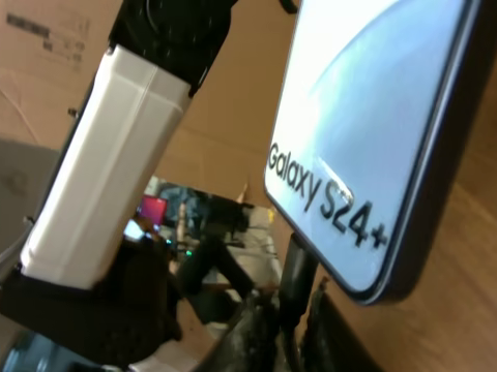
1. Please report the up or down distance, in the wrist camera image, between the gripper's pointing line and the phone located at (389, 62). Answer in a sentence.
In the wrist view, the vertical jog that puts the tool tip in line with the phone located at (389, 62) is 6.6 centimeters up.
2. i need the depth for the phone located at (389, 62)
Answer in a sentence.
From where the picture was taken, the phone located at (389, 62) is about 6.0 centimeters away.
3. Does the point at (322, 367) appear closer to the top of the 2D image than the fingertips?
No.
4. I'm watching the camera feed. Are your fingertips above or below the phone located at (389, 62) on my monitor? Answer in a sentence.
In the 2D image, the fingertips are below the phone located at (389, 62).
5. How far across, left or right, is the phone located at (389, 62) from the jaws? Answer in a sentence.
The off-center distance of the phone located at (389, 62) from the gripper centerline is 1.7 centimeters right.
